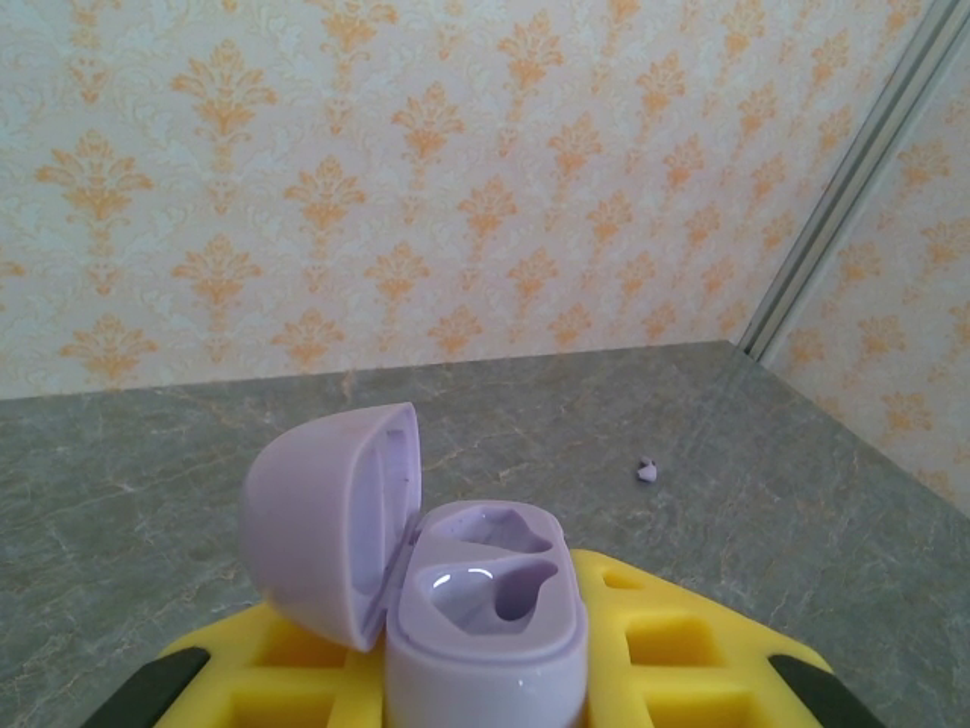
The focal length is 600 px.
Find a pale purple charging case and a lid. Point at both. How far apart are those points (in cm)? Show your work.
Pale purple charging case: pixel (473, 590), depth ≈ 6.9 cm
Lid: pixel (331, 492), depth ≈ 5.9 cm
Difference in the image plane ≈ 2.0 cm
Depth difference = 6.9 − 5.9 = 1.0 cm
Distance = √(difference in the image plane² + depth difference²) = √(2.0² + 1.0²) = 2.2 cm
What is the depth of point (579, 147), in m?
0.522
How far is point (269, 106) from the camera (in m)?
0.385
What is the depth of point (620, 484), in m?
0.503
